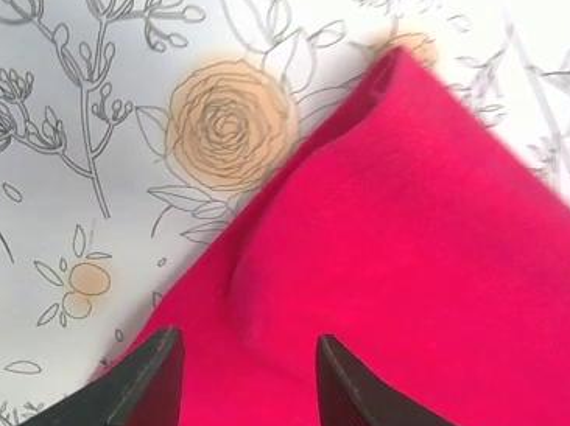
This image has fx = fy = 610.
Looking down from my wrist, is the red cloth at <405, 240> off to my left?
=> no
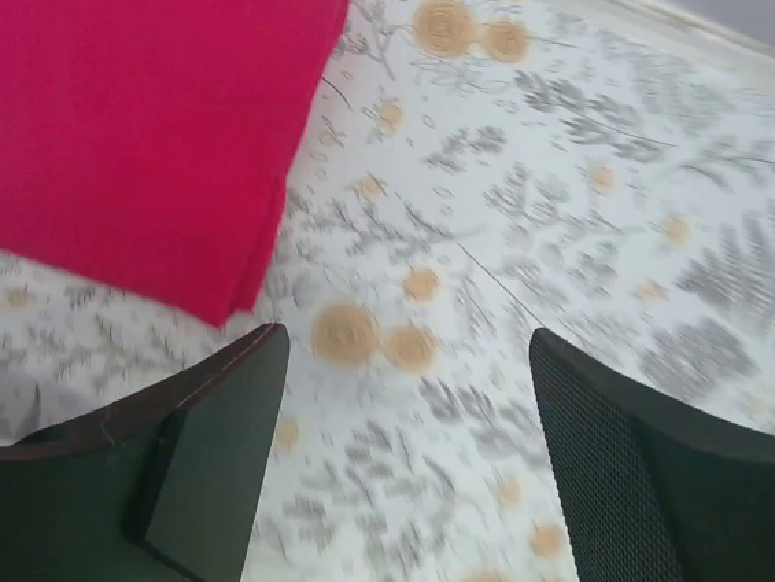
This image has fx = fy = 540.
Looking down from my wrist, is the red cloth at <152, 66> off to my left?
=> yes
